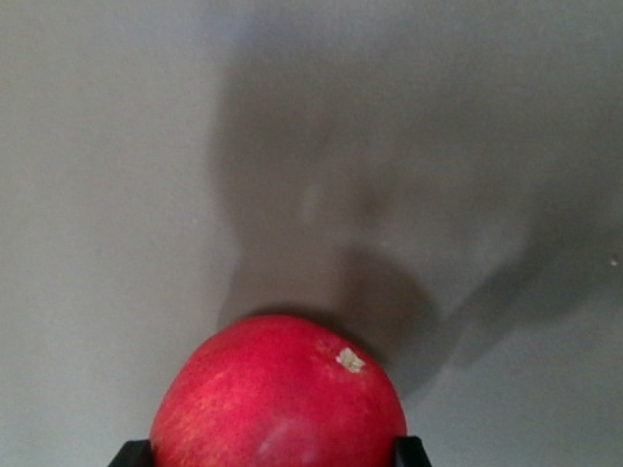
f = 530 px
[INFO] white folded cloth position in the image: Not found.
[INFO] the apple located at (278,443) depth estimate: 0.130 metres.
